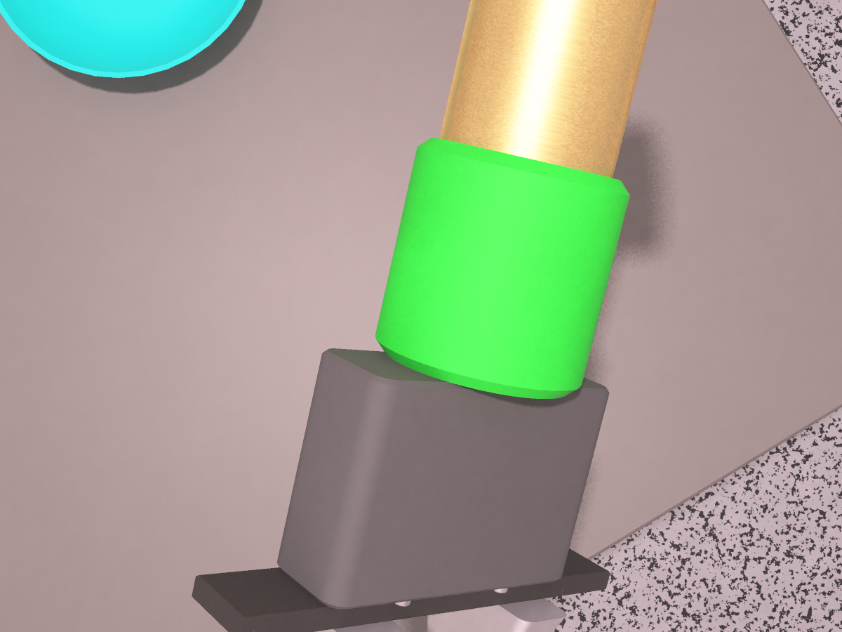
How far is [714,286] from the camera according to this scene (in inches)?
24.90

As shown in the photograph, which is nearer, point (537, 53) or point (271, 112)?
point (537, 53)

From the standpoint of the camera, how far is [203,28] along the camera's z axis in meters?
0.626

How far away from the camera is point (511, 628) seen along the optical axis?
0.941 feet

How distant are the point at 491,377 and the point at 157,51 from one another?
44.6cm

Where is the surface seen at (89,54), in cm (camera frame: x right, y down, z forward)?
(-19.1, -15.0, 62.4)

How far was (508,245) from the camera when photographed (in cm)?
24.6

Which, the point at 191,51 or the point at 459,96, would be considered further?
the point at 191,51

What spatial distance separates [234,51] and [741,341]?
0.342 meters

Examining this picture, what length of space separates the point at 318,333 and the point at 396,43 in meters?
0.178

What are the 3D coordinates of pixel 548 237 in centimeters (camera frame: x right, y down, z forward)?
(2.9, -1.8, 24.6)

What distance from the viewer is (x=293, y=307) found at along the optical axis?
0.631 m

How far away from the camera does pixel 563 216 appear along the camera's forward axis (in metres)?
0.246

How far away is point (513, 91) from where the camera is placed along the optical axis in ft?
0.811

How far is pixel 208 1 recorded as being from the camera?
637 mm

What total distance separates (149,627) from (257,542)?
77mm

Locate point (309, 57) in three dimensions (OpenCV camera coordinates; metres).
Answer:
(-0.066, -0.153, 0.643)

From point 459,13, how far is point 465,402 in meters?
0.435

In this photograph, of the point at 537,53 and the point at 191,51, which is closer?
the point at 537,53

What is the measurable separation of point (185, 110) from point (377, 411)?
1.446 feet

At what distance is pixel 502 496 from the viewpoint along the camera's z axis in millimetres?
275
